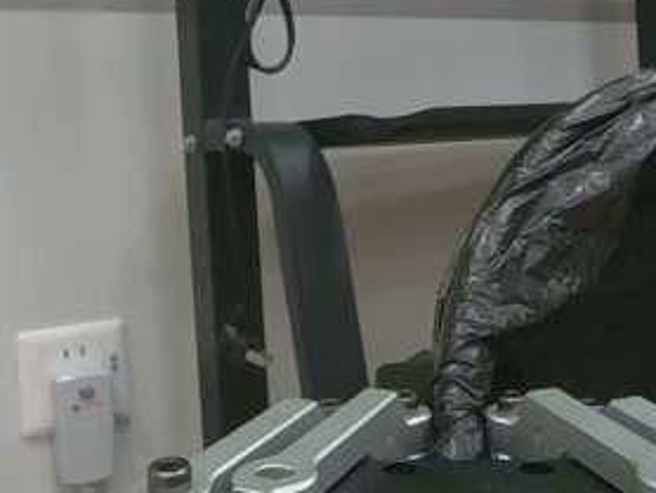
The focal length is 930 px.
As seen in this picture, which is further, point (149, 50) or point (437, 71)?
point (437, 71)

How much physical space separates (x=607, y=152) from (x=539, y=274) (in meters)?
0.036

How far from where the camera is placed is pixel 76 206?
30.56 inches

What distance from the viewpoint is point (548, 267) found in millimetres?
190

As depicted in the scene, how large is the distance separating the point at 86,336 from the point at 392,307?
11.79 inches

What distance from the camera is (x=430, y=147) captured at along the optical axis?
3.078 feet

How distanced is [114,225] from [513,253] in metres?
0.642

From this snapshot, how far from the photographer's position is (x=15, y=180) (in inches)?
29.59

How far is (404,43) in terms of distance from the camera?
36.09 inches

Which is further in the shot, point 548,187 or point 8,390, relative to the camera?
point 8,390

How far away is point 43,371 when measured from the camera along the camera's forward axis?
76.7 cm

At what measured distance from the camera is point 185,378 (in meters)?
0.832

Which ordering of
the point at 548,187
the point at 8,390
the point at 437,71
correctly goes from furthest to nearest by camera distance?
the point at 437,71 > the point at 8,390 > the point at 548,187

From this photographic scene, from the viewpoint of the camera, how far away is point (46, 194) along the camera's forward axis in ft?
2.508

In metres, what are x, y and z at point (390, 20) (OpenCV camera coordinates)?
(0.062, -0.225, 0.907)

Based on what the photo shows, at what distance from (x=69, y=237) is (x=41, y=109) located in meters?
0.105

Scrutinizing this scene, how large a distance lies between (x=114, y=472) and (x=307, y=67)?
39.4cm

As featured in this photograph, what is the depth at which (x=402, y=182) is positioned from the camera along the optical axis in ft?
3.036

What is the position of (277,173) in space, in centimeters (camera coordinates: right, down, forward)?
(-3.1, -4.6, 58.5)

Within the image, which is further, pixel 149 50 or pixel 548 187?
pixel 149 50

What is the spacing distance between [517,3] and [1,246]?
581 mm

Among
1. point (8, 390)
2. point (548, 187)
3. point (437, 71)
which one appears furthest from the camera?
point (437, 71)

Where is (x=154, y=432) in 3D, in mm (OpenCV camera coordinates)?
(-146, 158, 822)
